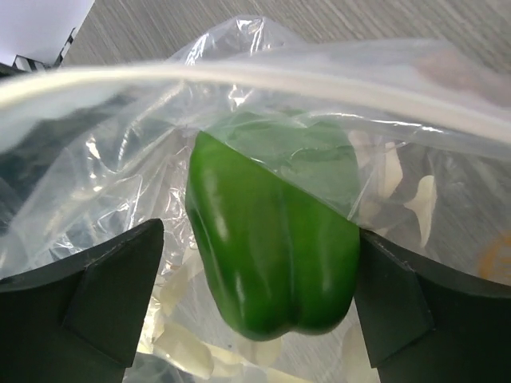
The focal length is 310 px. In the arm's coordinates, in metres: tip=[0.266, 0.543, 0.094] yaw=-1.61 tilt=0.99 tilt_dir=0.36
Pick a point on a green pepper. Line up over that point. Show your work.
Green pepper: at (271, 239)
Going straight down, the gripper lands at: (250, 228)
Gap right in the picture ≈ 0.027 m
Gap up in the picture ≈ 0.001 m
Picture right, in the arm's axes = (cos(yaw), sin(yaw)) = (cos(-1.61), sin(-1.61)) = (-0.039, -0.999)
Picture up, in the arm's axes = (-sin(yaw), cos(yaw)) = (0.999, -0.039)
Move = gap right * picture right + gap up * picture up = 0.027 * (-0.039, -0.999) + 0.001 * (0.999, -0.039) = (0.000, -0.027) m
Goal = tip + move = (0.266, 0.543) + (0.000, -0.027) = (0.266, 0.516) m
Length of the move = sqrt(0.000^2 + (-0.027)^2) = 0.027 m
Lined up already (within 0.02 m)? 0.027 >= 0.02, so no
